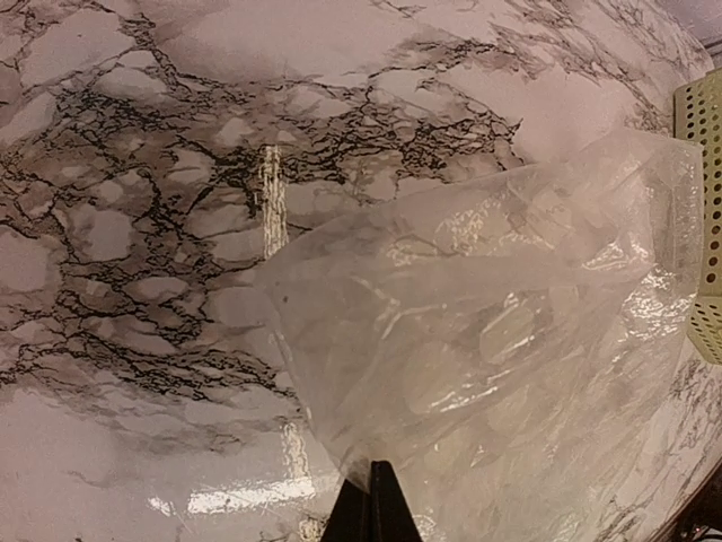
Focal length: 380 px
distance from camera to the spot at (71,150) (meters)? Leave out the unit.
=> 0.122
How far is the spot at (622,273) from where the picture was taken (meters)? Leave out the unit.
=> 0.244
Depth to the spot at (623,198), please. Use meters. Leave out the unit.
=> 0.248
